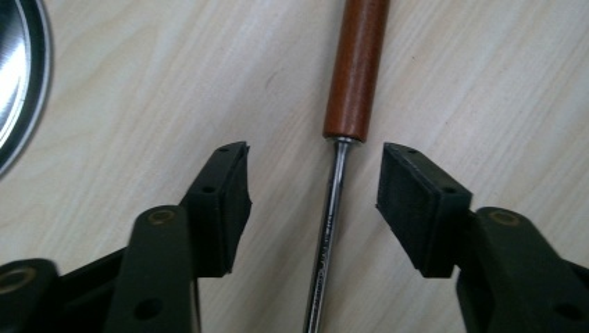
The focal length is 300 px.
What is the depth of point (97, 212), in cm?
13.3
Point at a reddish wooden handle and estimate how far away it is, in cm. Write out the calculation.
Pixel: (346, 124)
Opposite edges: (335, 65), (376, 72)
Size in the image = √((376 − 335)² + (72 − 65)²) = 42 px
Real size ≈ 1.6 cm
Depth = focal length × real size ÷ size in the image = 300 × 1.6 ÷ 42 = 11.4 cm
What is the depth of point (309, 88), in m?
0.132
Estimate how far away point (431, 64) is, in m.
0.131
